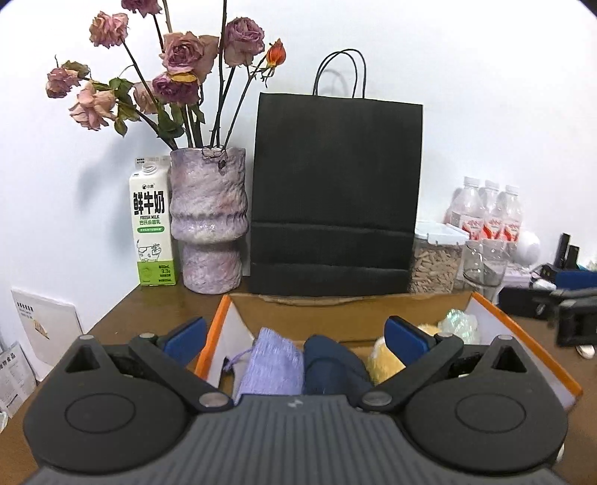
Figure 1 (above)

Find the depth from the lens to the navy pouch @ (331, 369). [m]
0.216 meters

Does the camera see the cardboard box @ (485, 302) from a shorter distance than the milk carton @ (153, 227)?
Yep

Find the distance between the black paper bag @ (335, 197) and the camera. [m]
0.411 meters

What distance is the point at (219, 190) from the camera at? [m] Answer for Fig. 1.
0.403 meters

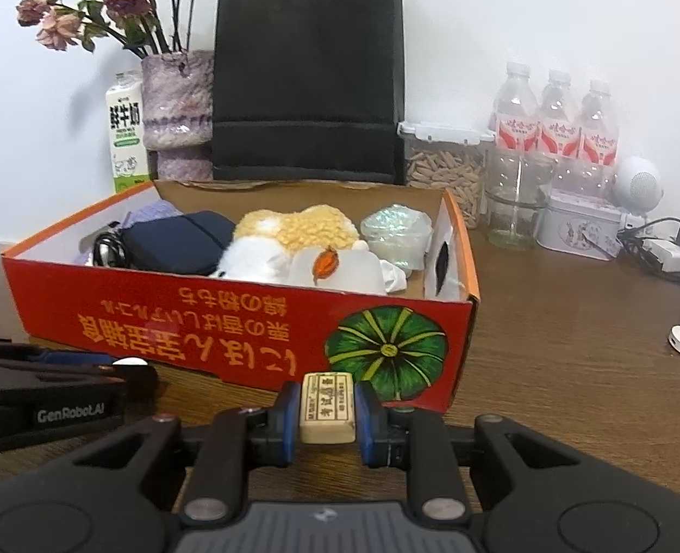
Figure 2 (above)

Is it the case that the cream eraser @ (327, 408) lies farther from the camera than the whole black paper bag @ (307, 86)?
Nope

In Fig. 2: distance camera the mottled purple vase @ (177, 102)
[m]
0.513 meters

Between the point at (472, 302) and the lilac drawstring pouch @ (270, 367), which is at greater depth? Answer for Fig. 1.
The point at (472, 302)

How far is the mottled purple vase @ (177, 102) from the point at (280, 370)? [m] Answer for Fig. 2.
0.472 meters

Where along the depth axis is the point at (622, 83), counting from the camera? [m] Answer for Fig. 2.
0.441 meters

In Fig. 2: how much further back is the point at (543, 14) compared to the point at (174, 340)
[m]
0.219 meters

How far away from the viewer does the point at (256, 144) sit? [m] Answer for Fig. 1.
0.391 meters

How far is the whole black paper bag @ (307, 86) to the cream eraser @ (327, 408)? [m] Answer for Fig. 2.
0.460 meters

